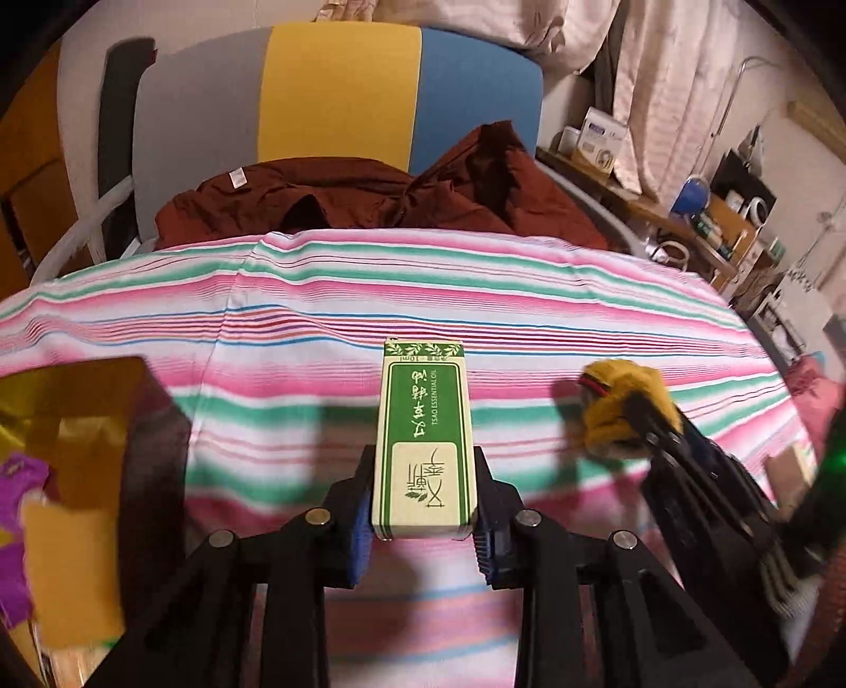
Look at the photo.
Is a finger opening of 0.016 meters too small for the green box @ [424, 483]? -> Yes.
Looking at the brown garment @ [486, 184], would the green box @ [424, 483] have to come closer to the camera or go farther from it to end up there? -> Farther.
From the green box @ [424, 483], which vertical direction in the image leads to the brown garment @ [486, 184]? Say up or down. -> Up.
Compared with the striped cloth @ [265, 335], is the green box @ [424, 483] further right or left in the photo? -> Right.
